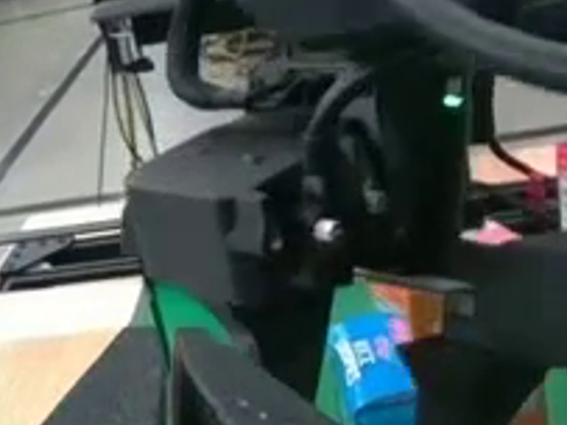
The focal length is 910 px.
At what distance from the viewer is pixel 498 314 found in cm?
24.5

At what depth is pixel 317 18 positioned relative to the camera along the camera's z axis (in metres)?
0.199

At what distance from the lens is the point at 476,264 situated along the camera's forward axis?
25.5 centimetres

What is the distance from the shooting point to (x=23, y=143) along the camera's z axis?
3812mm

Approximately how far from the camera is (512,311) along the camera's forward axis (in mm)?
242

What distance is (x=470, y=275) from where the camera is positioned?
25.7cm

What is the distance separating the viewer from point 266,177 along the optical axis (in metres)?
0.228

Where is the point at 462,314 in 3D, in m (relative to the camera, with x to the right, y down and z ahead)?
(0.045, 0.027, 0.256)

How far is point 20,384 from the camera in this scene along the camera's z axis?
1.290 feet

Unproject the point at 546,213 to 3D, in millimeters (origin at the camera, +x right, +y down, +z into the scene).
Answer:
(191, 1, 741)

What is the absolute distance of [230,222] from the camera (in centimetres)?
23.0

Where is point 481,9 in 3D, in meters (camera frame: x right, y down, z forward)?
(0.039, -0.041, 0.197)
